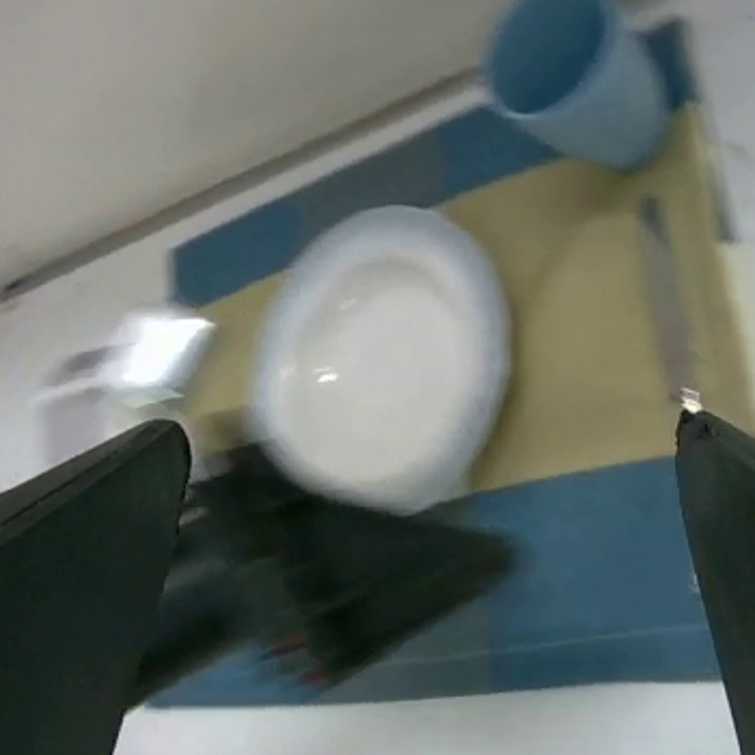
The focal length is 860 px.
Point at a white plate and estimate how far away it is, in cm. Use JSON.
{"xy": [380, 372], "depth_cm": 55.8}
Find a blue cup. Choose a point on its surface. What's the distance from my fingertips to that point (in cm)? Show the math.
Where the fingertips would meet: at (429, 434), depth: about 14.9 cm
Blue cup: at (587, 117), depth: about 42.6 cm
Forward = object depth - fingertip depth = 42.6 - 14.9 = 27.7 cm
Right of the fingertips: about 6.9 cm
Down from the fingertips: about -12.2 cm
Straight-line distance = sqrt(forward^2 + right^2 + down^2) = sqrt(27.7^2 + 6.9^2 + (-12.2)^2) = 31.0 cm
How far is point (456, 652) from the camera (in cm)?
48.0
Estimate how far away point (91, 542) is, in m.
0.111
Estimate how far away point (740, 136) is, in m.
0.468
